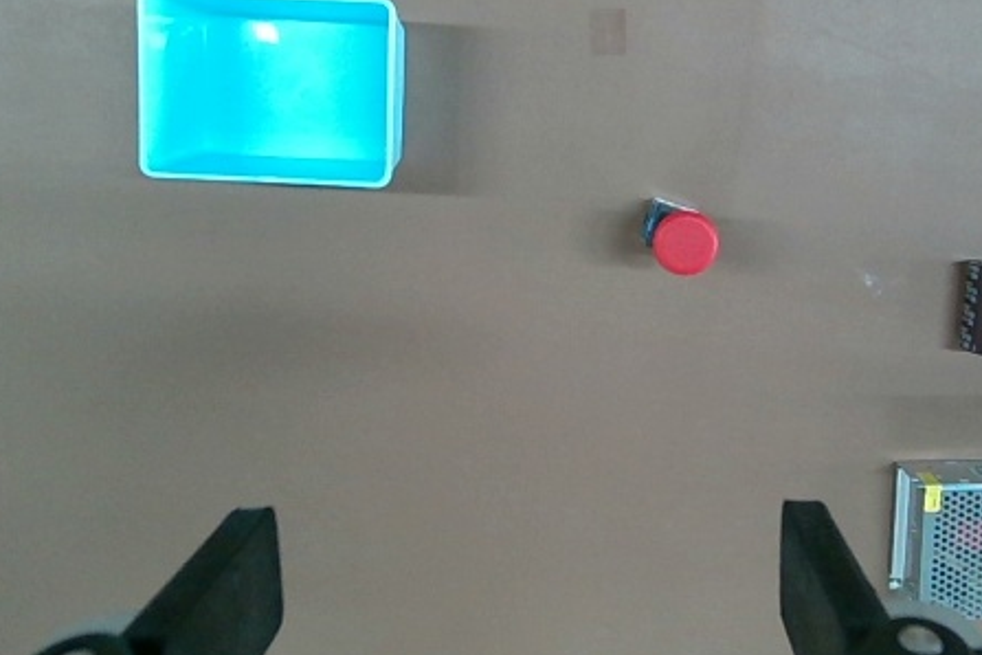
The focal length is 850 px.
- Reading the photo left to right like a line of English text, do you come to the blue bin @ 262,84 after or before the photo's centre?
- before
- If this photo were rotated 180 degrees, would the blue bin @ 262,84 end up left of centre?
- no
